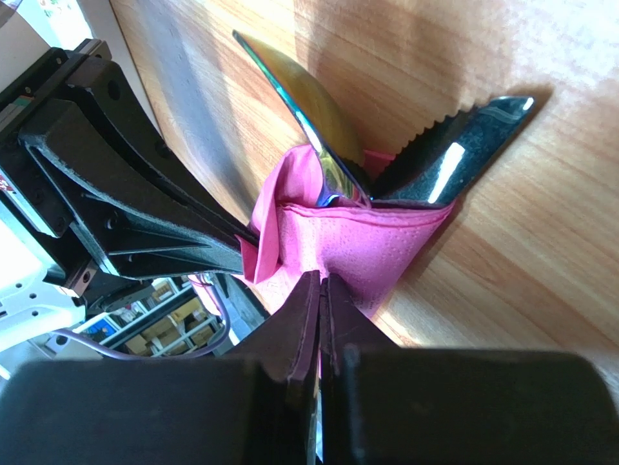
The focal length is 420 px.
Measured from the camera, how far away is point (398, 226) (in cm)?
9.7

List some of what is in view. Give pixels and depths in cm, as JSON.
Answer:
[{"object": "utensils", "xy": [451, 159], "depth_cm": 7.4}]

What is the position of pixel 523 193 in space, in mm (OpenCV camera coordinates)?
(35, -6, 67)

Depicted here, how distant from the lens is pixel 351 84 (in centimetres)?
9.0

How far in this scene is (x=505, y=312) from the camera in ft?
0.29

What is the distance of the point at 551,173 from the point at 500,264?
0.03 metres

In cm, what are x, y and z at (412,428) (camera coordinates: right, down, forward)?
(0.8, 1.4, 3.0)

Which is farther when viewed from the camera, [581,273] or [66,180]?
[66,180]

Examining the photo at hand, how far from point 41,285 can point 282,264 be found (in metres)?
0.38

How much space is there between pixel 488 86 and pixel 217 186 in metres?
0.22

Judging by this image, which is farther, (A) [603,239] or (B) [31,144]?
(B) [31,144]

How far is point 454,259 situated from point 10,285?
46.7cm

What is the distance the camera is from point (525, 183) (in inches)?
2.56

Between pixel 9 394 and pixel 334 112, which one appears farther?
pixel 334 112

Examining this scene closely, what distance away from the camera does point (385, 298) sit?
0.14 meters

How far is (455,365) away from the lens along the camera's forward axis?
33 mm

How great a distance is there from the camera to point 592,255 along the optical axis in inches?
2.44

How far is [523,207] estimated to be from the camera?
0.07 m
